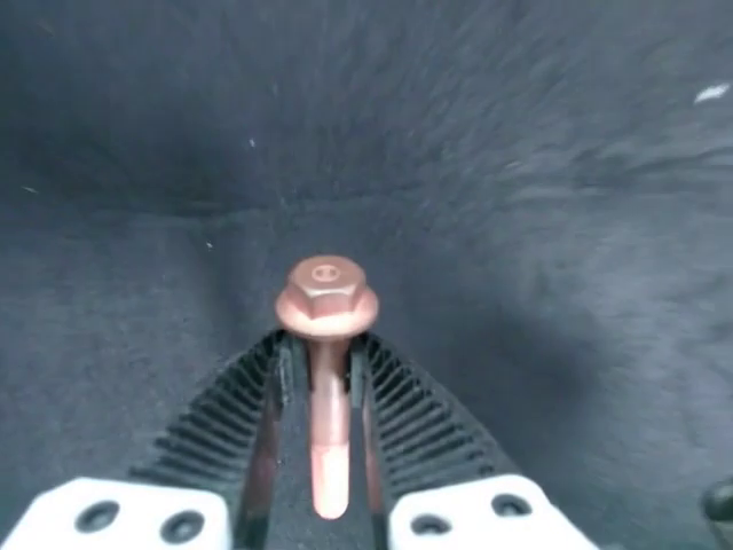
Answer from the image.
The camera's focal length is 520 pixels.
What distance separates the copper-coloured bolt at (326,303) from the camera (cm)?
11.5 centimetres

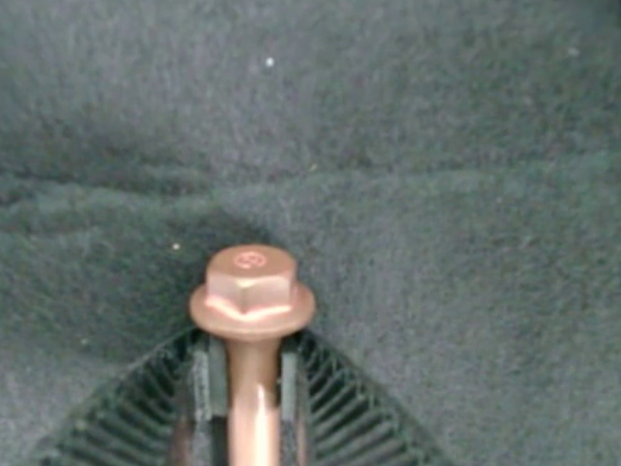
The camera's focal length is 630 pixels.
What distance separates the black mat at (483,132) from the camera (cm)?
10.9 centimetres

